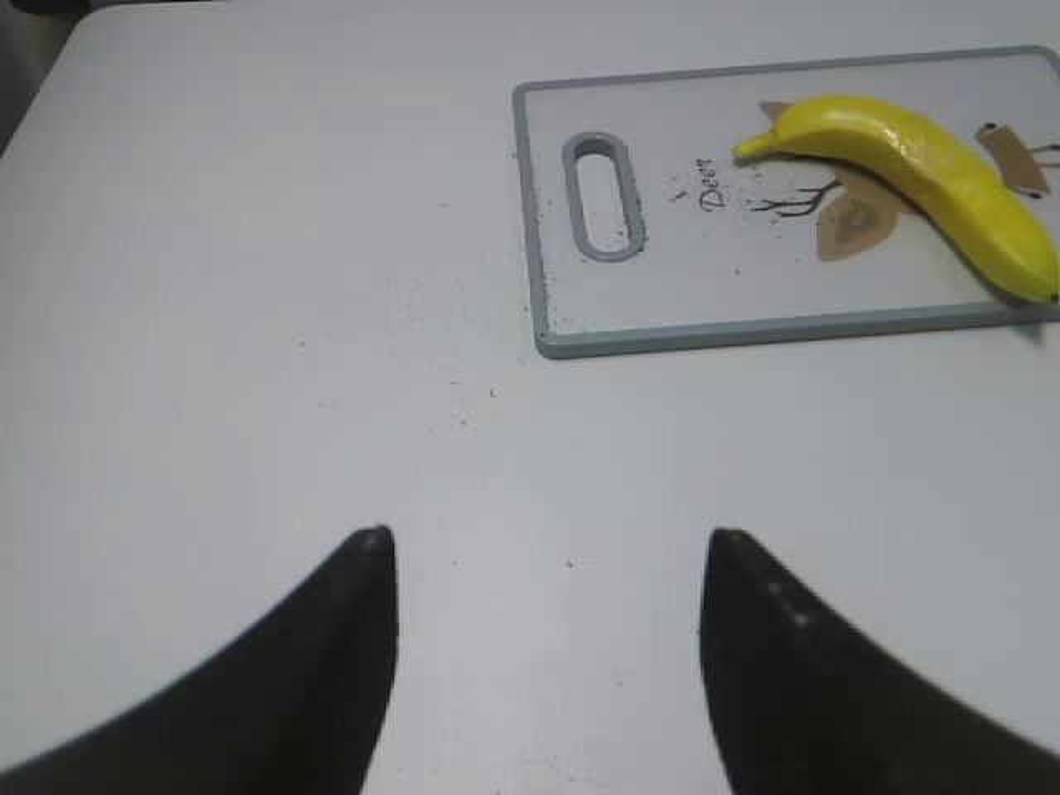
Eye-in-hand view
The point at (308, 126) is 0 mm above the work surface.
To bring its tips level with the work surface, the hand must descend 220 mm.
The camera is 336 mm above the work surface.
